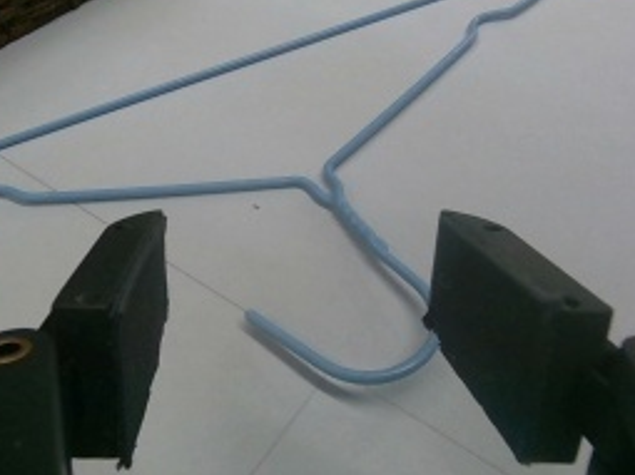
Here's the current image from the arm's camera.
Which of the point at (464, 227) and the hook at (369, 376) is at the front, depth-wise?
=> the point at (464, 227)
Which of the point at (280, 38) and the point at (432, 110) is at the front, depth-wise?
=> the point at (432, 110)
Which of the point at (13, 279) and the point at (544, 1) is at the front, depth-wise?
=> the point at (13, 279)
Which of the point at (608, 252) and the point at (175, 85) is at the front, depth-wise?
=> the point at (608, 252)
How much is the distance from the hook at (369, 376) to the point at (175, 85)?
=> 19.0 cm
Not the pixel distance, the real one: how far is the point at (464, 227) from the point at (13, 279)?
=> 18.5 cm
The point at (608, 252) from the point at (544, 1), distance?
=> 18.4 cm
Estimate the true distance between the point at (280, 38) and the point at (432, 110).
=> 10.5 cm
